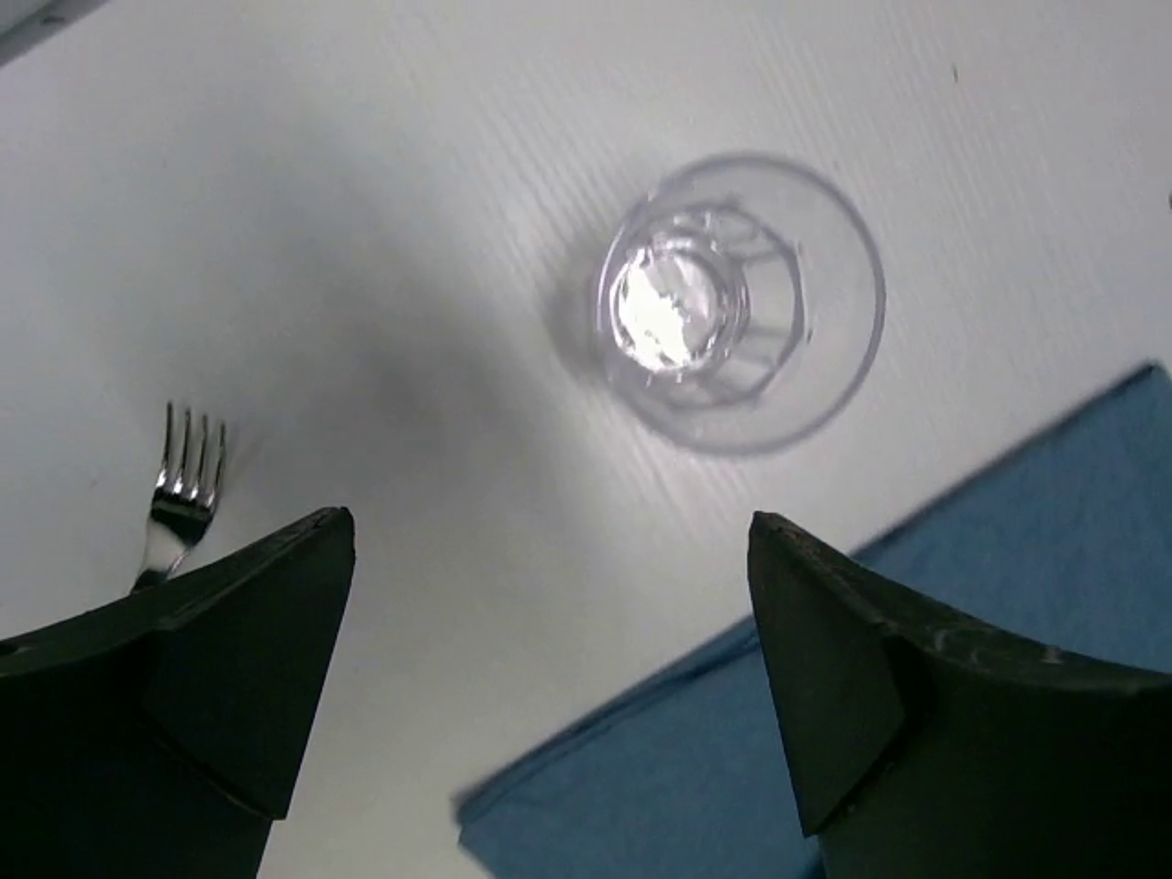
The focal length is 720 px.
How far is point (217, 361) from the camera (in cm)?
27.6
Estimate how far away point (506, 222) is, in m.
0.276
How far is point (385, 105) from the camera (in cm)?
26.4
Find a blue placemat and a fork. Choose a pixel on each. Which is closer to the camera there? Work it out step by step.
Blue placemat: pixel (665, 786), depth ≈ 32.5 cm
Fork: pixel (185, 502), depth ≈ 28.5 cm
Depths: 28.5 < 32.5
Closer to the camera: fork
